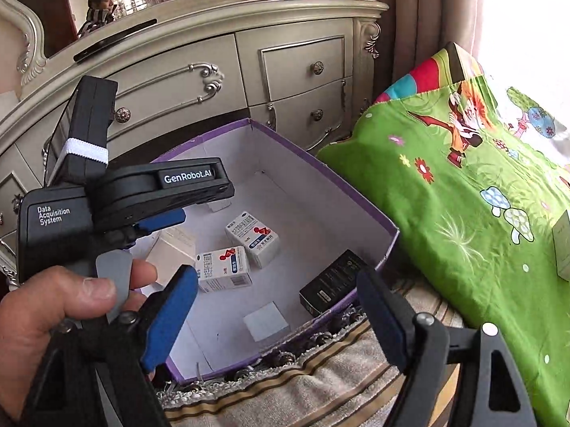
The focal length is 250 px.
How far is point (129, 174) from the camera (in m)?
0.097
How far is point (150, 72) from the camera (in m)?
0.326
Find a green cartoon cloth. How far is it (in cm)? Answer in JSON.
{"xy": [475, 202], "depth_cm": 22.5}
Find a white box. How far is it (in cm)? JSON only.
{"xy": [246, 231], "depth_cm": 32.7}
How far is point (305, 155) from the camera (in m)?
0.308
